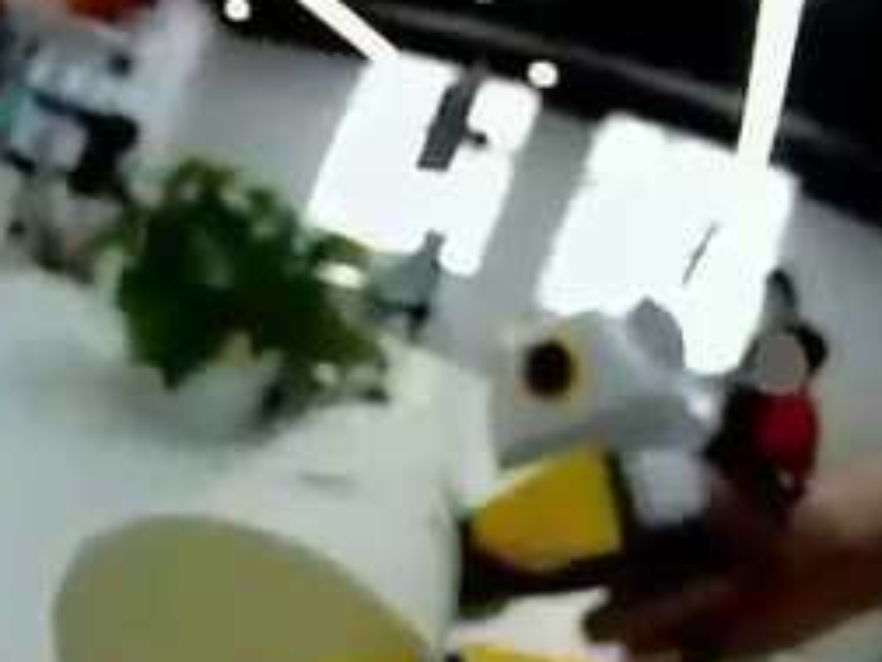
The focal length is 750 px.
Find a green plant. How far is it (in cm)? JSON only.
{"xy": [225, 267], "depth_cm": 75.9}
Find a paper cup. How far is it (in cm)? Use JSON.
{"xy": [313, 565], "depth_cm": 9.8}
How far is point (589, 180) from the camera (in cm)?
540.9
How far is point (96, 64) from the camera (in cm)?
529.9
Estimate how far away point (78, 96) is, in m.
5.24
